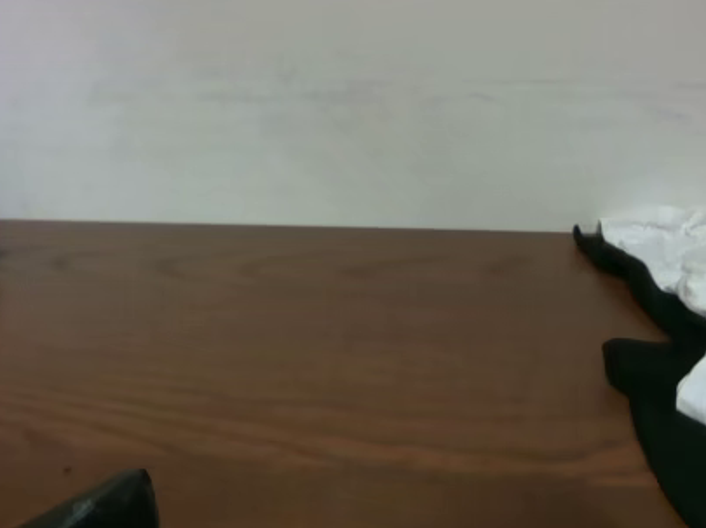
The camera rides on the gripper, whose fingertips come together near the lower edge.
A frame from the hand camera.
I need the approach-axis distance from the fingertips to the black garment at pixel <691, 453>. Measure in millimetres. Return JSON.
Answer:
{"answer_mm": 190}
Am I to the right of the black garment at pixel <691, 453>, meaning I should slide left? Return JSON.
Answer:
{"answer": false}
